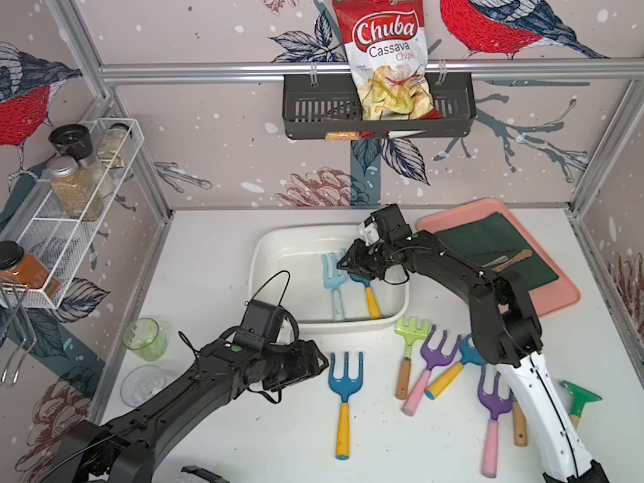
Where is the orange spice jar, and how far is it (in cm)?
(8, 260), 59.5 cm
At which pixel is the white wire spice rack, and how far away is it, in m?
(37, 266), 0.647 m
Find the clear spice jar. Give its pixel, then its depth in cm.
(113, 145), 86.6 cm
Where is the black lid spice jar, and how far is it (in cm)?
(74, 141), 74.5 cm
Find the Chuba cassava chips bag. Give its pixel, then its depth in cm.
(385, 37), 82.9 cm
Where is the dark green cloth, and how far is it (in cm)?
(493, 233), 116.4 cm
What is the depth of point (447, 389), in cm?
89.4
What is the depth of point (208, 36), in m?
0.919
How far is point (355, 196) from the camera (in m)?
1.258
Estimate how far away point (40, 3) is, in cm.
80.1
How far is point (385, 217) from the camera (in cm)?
89.9
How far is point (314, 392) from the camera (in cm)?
89.9
